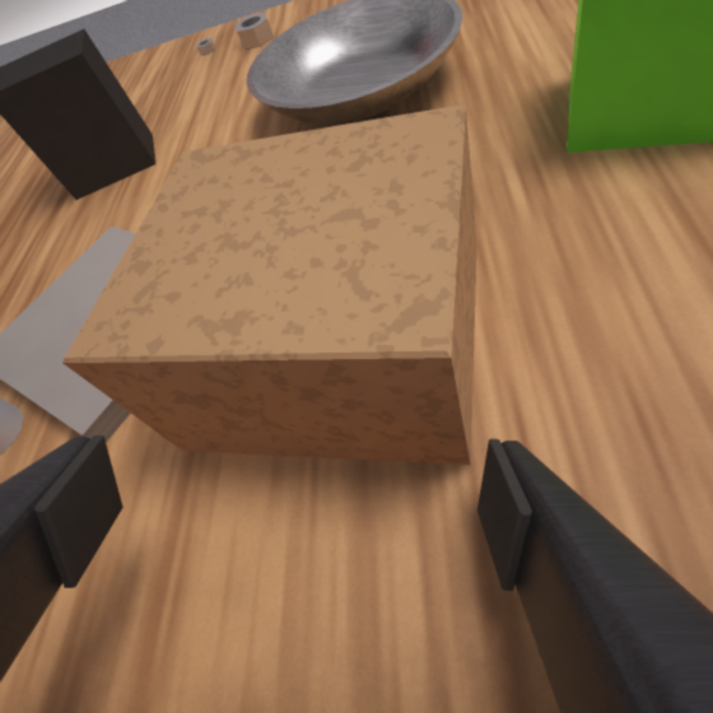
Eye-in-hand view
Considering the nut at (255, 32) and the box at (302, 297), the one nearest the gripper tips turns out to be the box.
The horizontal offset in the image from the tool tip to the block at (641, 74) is 93 mm to the right.
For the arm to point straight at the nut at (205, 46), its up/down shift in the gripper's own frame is 103 mm up.
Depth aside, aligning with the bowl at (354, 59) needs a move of 11 mm to the right and 89 mm up.
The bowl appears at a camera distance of 232 mm.
